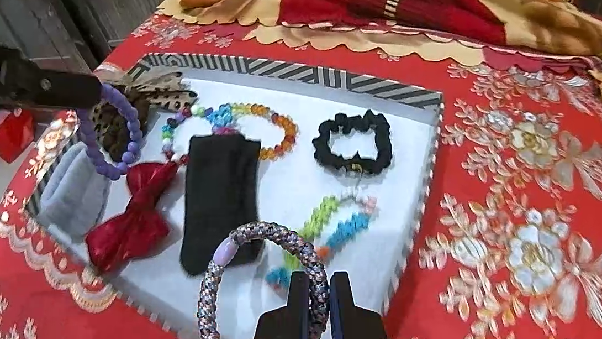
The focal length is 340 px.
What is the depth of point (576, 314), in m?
0.171
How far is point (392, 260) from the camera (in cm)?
21.3
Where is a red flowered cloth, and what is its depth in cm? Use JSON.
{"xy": [543, 269], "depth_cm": 19.3}
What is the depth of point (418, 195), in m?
0.223
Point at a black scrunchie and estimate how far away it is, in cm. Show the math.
Position in the image: (343, 124)
Opposite edges: (315, 148), (390, 140)
Span in pixels = √((390 − 315)² + (148 − 140)²) = 75 px
Actual span ≈ 5.8 cm
Depth = focal length × actual span / span in pixels = 340 × 5.8 / 75 = 26.3 cm
